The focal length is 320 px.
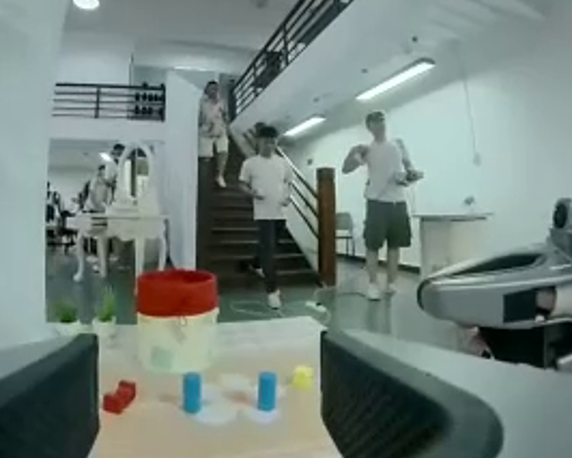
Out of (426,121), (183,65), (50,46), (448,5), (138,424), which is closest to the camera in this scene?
(138,424)

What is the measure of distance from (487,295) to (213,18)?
7.99m

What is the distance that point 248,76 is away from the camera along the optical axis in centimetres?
645.1

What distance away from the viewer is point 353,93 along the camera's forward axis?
182.01 inches

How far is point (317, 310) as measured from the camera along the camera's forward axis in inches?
108.91

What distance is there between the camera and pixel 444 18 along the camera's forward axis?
2.73m

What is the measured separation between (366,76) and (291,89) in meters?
1.03

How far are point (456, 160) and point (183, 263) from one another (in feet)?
10.24

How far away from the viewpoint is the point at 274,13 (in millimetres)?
6845

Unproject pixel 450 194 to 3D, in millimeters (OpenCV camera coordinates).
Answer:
(1869, -344, 3628)

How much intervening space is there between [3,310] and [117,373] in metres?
0.62

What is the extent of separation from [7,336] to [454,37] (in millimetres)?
4322

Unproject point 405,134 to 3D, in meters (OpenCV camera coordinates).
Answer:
(1.580, -1.180, 4.121)

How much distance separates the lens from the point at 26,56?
78.7cm

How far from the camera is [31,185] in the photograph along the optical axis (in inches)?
35.33

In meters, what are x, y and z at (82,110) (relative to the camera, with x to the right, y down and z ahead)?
(-4.342, -2.513, 5.777)

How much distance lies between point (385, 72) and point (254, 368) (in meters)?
4.09

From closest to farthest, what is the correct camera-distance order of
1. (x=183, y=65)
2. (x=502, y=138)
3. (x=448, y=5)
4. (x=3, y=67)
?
(x=3, y=67), (x=448, y=5), (x=502, y=138), (x=183, y=65)

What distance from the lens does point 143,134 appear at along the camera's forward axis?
239.48 inches

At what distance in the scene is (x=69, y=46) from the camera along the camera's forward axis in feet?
17.83

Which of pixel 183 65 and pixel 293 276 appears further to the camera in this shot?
pixel 183 65

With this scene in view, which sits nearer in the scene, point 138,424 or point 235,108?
point 138,424
